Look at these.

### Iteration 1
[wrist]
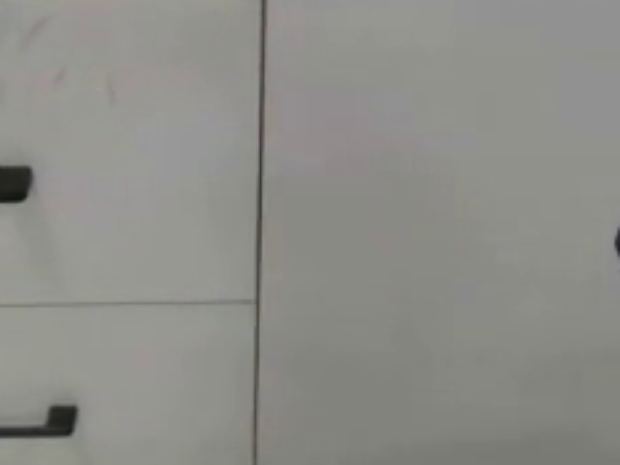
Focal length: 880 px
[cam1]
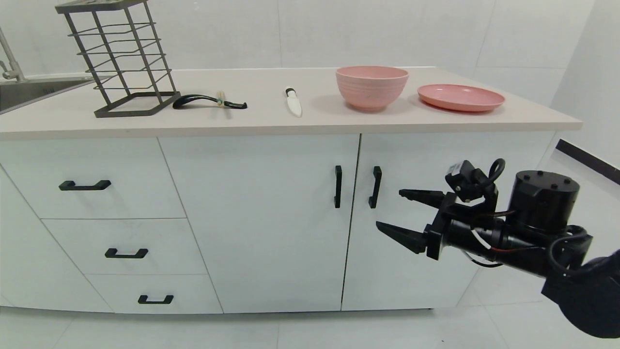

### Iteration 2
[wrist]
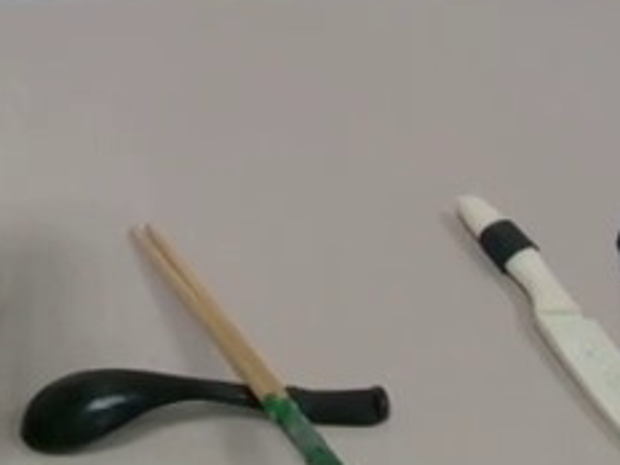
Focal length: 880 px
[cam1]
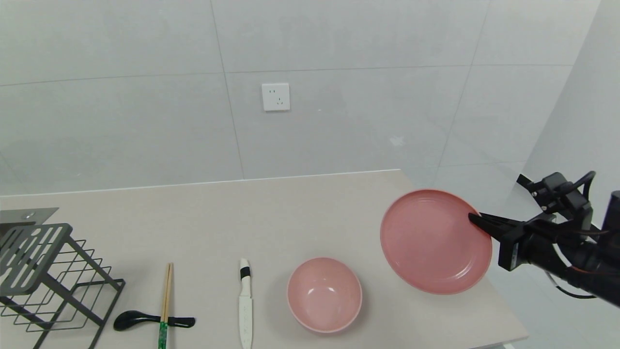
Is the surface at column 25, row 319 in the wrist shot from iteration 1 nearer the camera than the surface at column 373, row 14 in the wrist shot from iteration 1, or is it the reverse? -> surface at column 373, row 14 in the wrist shot from iteration 1
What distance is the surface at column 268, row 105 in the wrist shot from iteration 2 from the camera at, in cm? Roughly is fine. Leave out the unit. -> 61
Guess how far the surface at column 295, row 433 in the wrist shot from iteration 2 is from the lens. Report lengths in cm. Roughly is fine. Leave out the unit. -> 35
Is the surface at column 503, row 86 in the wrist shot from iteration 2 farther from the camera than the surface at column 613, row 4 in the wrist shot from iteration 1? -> Yes
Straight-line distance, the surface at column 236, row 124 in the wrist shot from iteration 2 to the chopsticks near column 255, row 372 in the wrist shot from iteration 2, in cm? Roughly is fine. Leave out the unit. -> 25
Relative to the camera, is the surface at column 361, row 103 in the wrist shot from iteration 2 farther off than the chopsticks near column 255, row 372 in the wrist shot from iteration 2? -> Yes
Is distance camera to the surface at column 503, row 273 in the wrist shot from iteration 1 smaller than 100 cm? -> Yes
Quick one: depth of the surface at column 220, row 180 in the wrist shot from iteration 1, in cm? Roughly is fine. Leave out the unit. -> 53
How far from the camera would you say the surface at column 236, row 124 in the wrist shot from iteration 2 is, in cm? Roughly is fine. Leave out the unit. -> 59
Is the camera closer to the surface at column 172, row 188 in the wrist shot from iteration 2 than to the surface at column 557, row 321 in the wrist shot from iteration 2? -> No
